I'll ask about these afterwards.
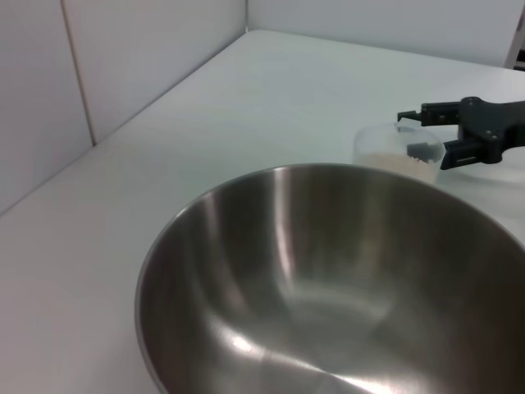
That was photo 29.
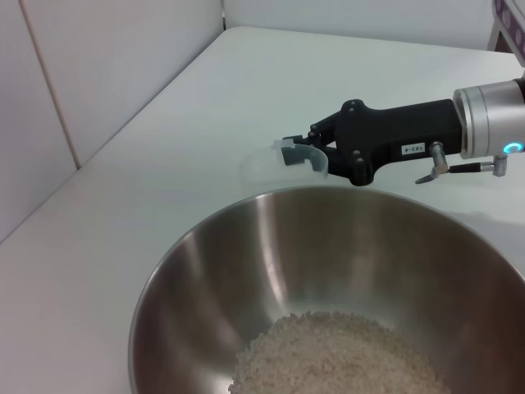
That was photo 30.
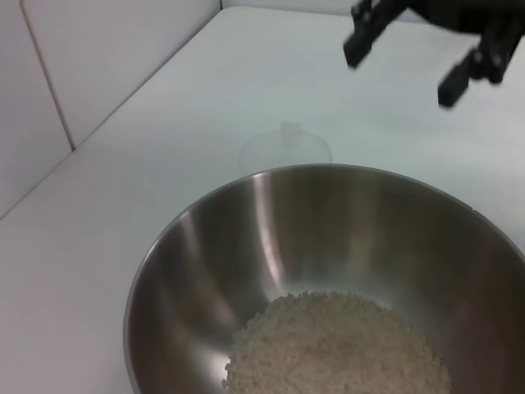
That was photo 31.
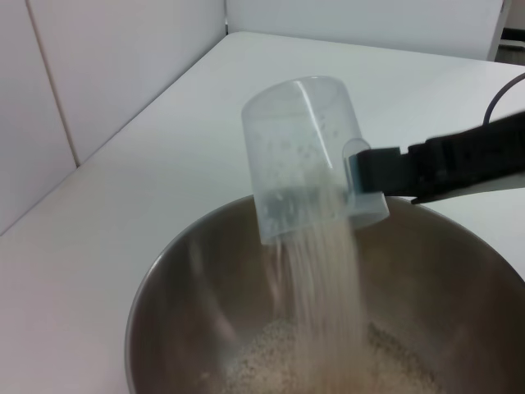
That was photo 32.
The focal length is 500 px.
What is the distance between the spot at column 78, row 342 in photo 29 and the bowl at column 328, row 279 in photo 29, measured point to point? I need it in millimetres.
178 mm

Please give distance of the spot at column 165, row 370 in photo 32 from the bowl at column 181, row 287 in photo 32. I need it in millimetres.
49 mm

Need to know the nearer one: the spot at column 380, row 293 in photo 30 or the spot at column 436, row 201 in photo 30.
the spot at column 380, row 293 in photo 30

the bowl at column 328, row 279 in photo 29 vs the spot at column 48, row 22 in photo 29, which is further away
the spot at column 48, row 22 in photo 29

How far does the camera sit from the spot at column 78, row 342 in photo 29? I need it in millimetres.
340 mm

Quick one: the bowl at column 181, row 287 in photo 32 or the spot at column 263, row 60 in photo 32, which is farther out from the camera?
the spot at column 263, row 60 in photo 32

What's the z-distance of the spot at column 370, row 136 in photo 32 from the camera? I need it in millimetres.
551 mm

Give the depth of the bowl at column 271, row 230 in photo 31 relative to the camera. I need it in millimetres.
353 mm

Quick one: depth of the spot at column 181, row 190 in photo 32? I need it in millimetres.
491 mm

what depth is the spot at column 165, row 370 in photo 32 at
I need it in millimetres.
287 mm

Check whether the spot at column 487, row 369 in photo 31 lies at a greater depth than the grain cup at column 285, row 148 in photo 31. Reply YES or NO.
NO

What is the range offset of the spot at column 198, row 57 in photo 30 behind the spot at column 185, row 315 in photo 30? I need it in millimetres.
394 mm

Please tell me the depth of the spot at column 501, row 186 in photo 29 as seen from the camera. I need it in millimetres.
475 mm

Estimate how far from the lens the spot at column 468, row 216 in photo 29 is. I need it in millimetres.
319 mm

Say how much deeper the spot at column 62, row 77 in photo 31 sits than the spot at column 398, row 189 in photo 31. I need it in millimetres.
144 mm

